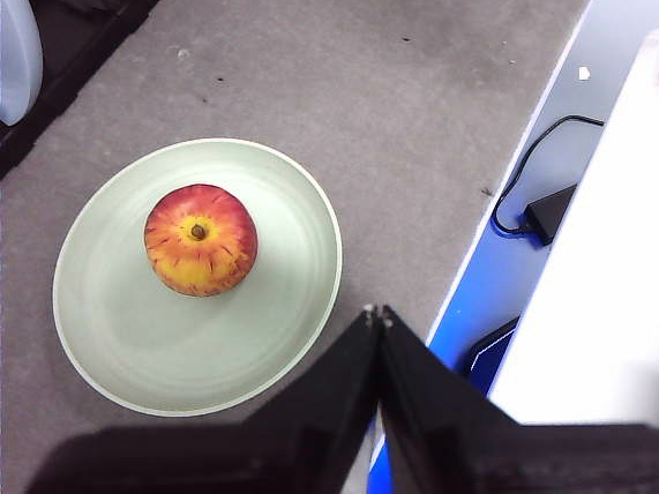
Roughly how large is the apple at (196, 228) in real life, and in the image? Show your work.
Real size ≈ 7.5 cm
Edges: (183, 187), (218, 292)
Size in pixels = sqrt((218 - 183)^2 + (292 - 187)^2) = 111 px
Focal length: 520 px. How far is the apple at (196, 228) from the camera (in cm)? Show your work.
Distance from the camera = focal length * real size / size in pixels = 520 * 7.5 / 111 = 35.1 cm
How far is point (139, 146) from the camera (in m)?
0.432
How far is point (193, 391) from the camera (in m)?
0.347
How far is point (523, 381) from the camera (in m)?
0.343
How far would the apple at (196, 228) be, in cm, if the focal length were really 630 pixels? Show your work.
Distance from the camera = focal length * real size / size in pixels = 630 * 7.5 / 111 = 42.6 cm
